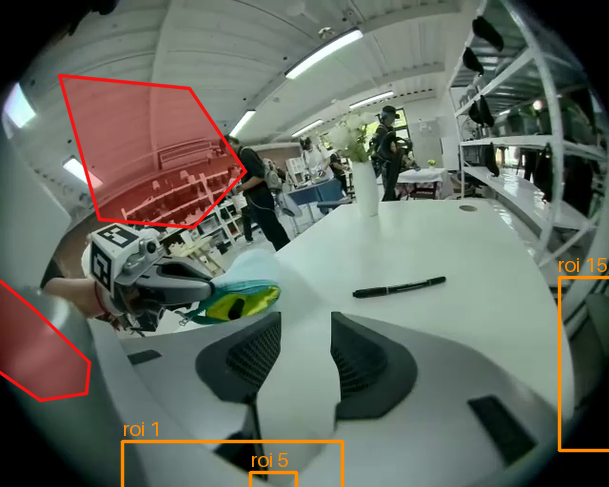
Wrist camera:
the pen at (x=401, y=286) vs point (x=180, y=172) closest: the pen at (x=401, y=286)
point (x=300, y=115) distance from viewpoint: 11 ft
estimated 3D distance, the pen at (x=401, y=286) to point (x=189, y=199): 13 ft
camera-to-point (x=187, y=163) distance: 10 ft
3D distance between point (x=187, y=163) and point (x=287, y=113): 10 ft
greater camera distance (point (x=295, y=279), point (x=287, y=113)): point (x=287, y=113)
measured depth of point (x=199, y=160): 10 ft
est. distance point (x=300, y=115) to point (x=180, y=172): 12 ft
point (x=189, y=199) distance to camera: 9 ft
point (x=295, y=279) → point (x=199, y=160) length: 15 ft
